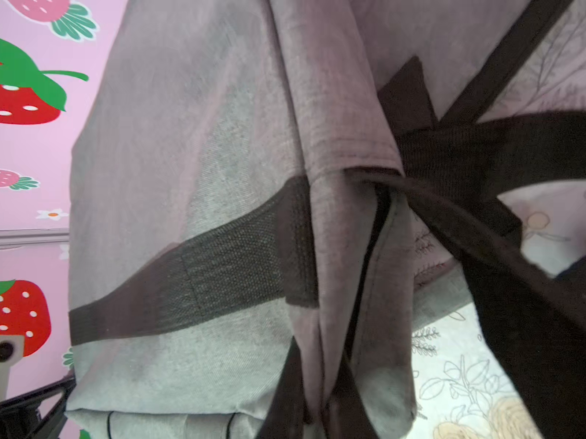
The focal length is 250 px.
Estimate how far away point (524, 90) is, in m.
0.125
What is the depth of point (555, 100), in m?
0.118
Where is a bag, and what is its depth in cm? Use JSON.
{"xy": [254, 174], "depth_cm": 10.5}
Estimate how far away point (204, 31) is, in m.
0.124
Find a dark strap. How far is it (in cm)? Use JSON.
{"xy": [535, 15], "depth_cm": 10.8}
